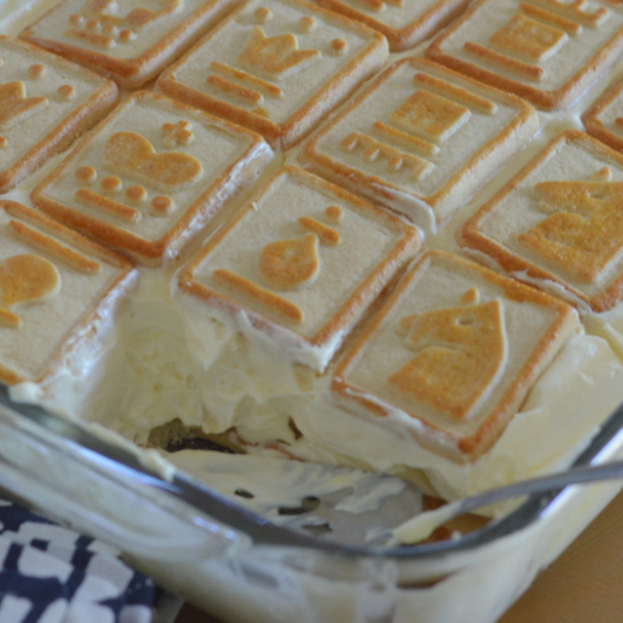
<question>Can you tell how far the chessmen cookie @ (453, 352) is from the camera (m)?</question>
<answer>0.463</answer>
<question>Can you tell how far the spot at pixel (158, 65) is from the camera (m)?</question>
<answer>0.542</answer>
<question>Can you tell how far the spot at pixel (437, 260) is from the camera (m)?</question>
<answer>0.485</answer>
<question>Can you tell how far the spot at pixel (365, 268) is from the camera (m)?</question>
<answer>0.483</answer>
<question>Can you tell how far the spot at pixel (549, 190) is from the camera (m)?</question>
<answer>0.497</answer>
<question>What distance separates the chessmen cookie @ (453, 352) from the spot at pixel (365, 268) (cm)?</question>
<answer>3.3</answer>
